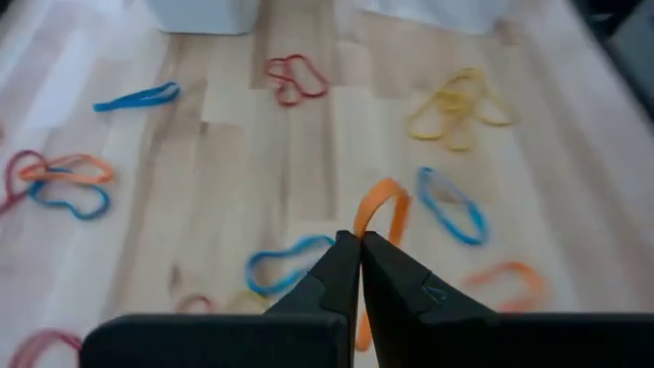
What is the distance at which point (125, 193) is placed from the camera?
28.8 cm

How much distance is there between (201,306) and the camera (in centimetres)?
24.2

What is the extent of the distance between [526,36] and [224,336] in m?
0.483

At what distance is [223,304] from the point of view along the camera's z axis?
243 millimetres

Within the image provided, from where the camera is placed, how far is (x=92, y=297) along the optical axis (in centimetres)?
24.4

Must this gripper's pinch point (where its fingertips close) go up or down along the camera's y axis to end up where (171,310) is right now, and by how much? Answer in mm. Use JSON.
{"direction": "down", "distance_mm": 71}

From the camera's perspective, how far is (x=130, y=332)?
0.035m

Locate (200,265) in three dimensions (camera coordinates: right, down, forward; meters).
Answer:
(-0.101, 0.061, 0.258)

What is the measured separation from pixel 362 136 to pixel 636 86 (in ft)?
1.014

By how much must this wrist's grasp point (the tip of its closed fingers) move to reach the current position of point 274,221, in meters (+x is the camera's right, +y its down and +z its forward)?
(-0.056, 0.009, 0.167)

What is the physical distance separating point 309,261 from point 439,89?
22.9 centimetres

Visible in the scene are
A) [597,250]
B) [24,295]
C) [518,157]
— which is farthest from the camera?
[518,157]

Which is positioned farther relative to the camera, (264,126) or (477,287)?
(264,126)

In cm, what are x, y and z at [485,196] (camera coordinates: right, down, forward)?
(13.7, 0.8, 28.9)

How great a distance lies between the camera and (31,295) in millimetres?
245

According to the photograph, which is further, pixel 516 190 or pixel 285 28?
pixel 285 28

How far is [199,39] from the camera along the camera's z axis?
389 millimetres

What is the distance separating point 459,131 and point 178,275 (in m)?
0.282

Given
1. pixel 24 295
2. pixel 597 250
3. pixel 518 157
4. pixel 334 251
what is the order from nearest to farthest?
1. pixel 334 251
2. pixel 24 295
3. pixel 597 250
4. pixel 518 157

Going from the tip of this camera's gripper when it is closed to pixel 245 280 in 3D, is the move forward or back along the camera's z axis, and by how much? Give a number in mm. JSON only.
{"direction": "forward", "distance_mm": 142}

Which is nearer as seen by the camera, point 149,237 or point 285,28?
point 149,237

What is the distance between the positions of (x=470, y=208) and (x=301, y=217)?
0.474 ft

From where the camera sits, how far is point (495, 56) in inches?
14.90

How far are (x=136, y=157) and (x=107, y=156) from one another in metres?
0.027

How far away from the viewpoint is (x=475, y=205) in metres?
0.285

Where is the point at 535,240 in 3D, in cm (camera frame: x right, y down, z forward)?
(16.9, 4.4, 26.9)

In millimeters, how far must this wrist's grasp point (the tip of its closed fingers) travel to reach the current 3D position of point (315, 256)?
158
